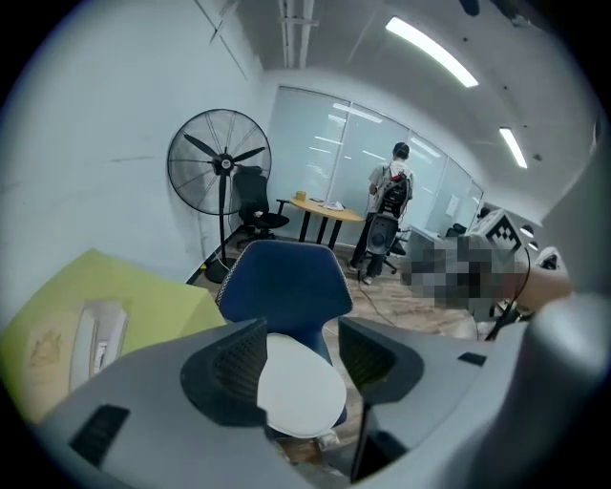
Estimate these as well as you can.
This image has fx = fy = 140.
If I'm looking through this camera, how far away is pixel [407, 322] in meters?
Around 1.24 m.

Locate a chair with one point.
[282, 282]

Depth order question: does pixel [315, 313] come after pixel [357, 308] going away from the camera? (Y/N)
N.

